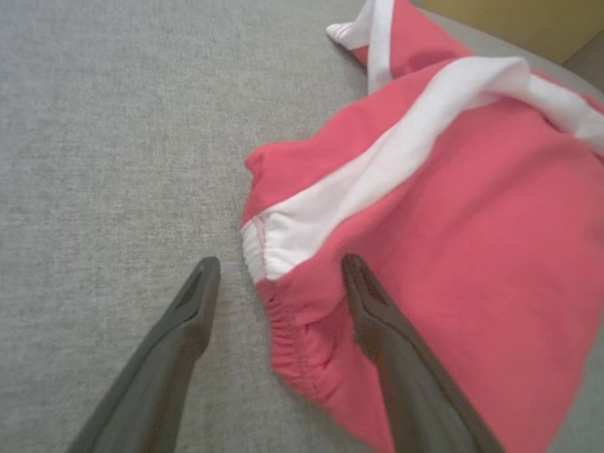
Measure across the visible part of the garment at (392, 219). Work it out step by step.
Actual span ≈ 12.2 cm
Edge pixels: (269, 144), (592, 341)
Apparent span = √((592 − 269)² + (341 − 144)²) = 378 px
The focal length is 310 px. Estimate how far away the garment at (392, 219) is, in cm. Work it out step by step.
Depth = focal length × actual span ÷ apparent span = 310 × 12.2 ÷ 378 = 10.0 cm
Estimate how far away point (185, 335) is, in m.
0.074
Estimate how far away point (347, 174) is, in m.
0.098
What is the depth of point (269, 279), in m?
0.097
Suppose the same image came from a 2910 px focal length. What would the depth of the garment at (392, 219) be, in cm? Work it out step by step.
Depth = focal length × actual span ÷ apparent span = 2910 × 12.2 ÷ 378 = 93.9 cm
